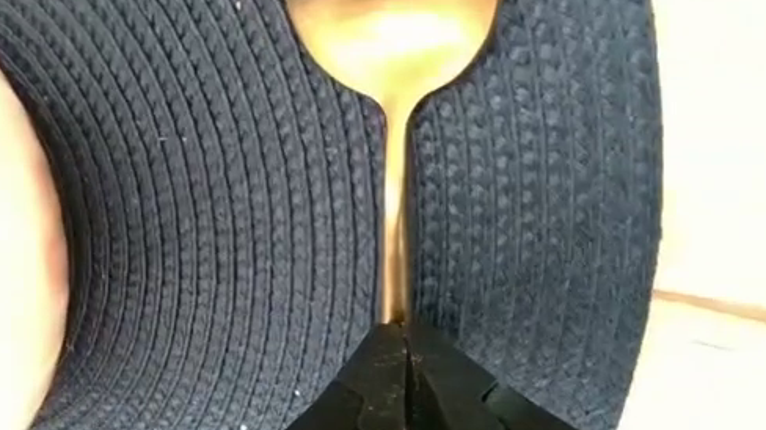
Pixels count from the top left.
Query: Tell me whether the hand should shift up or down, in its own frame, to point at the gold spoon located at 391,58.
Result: up
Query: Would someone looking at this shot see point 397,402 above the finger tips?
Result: No.
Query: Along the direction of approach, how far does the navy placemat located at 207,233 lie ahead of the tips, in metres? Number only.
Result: 0.024
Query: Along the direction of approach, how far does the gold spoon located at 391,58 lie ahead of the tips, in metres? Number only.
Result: 0.013
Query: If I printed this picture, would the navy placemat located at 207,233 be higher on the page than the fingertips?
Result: Yes.
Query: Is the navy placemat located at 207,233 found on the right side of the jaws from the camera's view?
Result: No.
